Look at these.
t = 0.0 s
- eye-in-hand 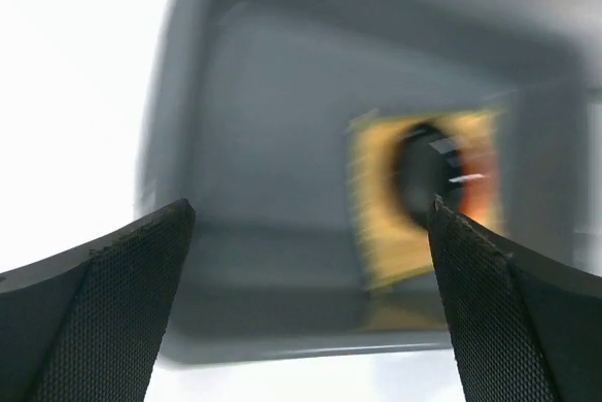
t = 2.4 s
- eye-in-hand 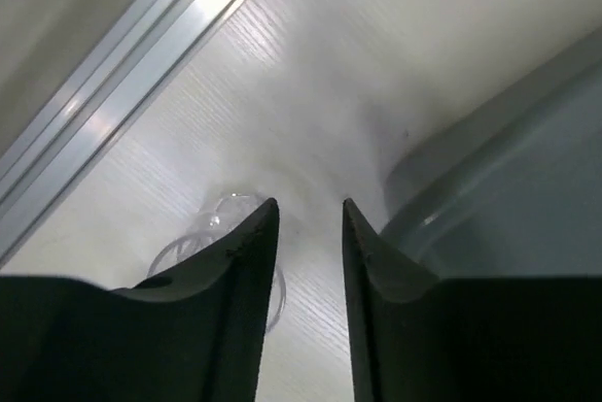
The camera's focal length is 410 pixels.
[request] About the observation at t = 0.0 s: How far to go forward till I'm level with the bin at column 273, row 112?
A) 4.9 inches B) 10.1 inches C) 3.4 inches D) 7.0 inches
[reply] B)
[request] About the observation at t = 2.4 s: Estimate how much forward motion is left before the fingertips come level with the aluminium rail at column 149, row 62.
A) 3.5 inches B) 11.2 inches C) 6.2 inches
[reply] C)
